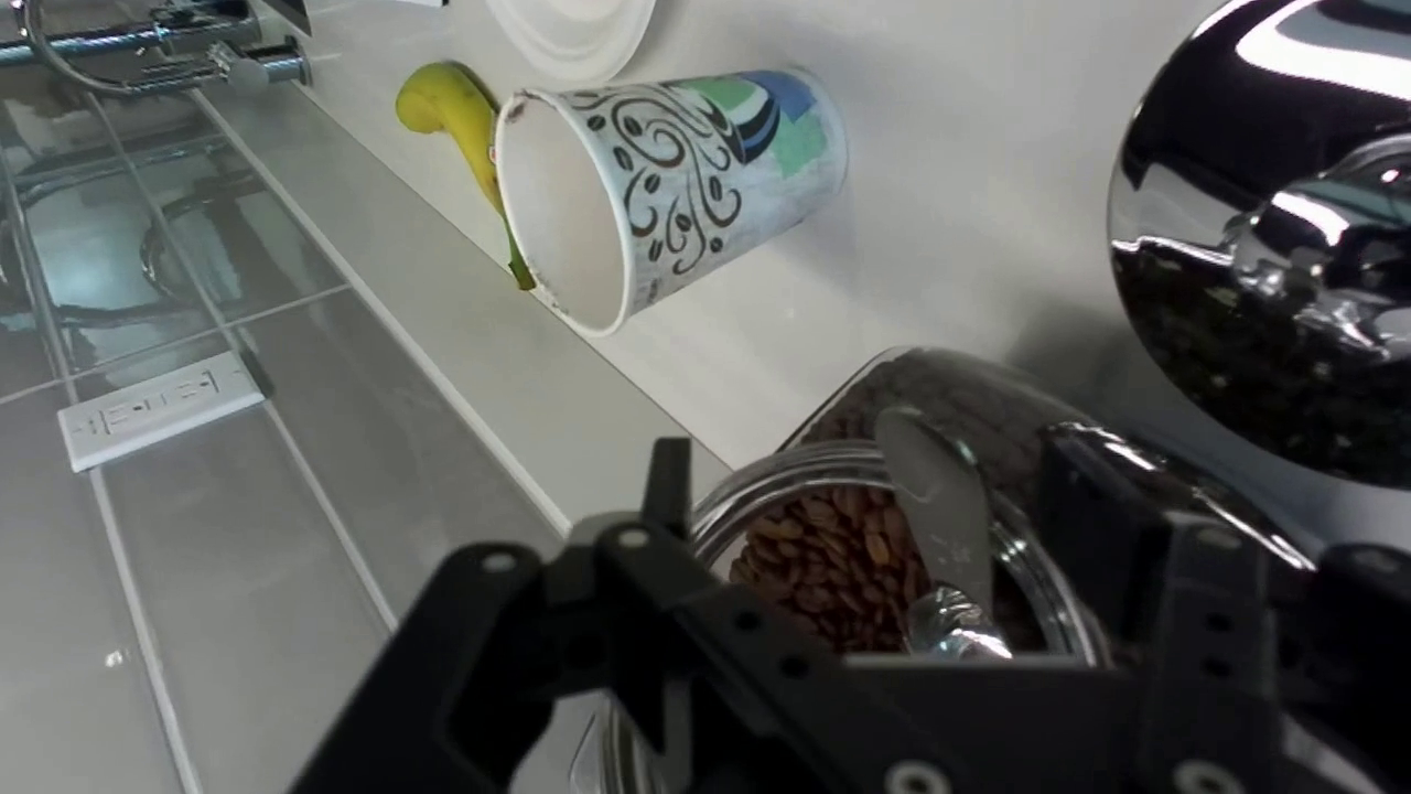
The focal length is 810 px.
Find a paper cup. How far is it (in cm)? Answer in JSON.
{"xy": [658, 172], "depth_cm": 25.6}
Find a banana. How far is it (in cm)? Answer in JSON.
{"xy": [443, 103], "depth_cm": 54.7}
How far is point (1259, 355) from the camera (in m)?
0.21
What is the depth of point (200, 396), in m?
0.55
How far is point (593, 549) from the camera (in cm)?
11.8
